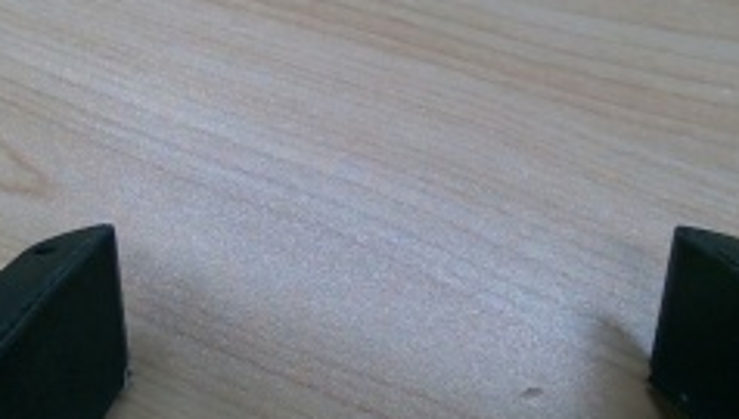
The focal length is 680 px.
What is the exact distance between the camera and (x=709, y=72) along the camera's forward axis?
0.439ft

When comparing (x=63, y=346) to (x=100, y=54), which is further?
(x=100, y=54)

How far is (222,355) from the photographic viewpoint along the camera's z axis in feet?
0.335

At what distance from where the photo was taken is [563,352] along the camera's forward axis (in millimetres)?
106

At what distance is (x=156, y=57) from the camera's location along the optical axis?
12.9 cm

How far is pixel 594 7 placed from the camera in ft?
0.461

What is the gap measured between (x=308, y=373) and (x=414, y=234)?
0.029 metres

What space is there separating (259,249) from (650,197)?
68 mm

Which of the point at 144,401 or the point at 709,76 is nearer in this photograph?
the point at 144,401

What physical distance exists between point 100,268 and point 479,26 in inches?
3.54

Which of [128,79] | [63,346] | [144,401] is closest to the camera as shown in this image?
[63,346]

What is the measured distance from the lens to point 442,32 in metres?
0.136

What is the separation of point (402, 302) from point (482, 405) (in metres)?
0.020

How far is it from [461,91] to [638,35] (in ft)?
0.128

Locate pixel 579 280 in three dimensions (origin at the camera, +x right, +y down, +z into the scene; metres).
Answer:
(0.034, 0.012, 0.112)

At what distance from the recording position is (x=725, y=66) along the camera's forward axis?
0.135 metres

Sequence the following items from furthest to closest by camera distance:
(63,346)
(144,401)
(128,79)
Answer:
(128,79) > (144,401) > (63,346)

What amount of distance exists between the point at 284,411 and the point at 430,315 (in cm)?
2.7

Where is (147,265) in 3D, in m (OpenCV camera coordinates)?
(-0.036, 0.009, 0.108)

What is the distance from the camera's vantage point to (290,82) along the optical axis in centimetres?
12.8

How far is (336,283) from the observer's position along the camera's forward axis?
109 millimetres

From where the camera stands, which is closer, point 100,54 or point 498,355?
point 498,355

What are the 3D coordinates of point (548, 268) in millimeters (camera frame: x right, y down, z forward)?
(29, 10, 112)
